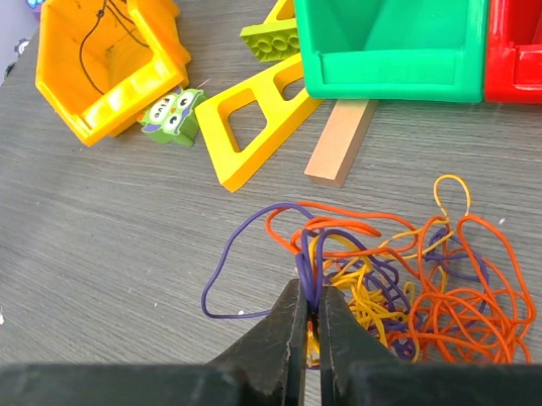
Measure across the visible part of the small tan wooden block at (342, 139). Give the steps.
Actual size ≈ 2.9 cm
Opposite edges: (323, 131), (359, 147)
Size in pixels = √((359 - 323)² + (147 - 131)²) = 39 px
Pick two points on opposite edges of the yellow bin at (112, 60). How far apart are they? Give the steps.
Actual size ≈ 13.5 cm
Opposite edges: (36, 72), (186, 72)
Size in pixels = 186 - 36 = 150 px
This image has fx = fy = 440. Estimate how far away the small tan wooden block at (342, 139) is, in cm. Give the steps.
Depth = focal length × actual size / size in pixels = 440 × 2.9 / 39 = 32.7 cm
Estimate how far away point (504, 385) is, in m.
0.034
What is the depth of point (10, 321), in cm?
40.4
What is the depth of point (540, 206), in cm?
23.6
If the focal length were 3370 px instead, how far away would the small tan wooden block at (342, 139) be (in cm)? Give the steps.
Depth = focal length × actual size / size in pixels = 3370 × 2.9 / 39 = 250.6 cm
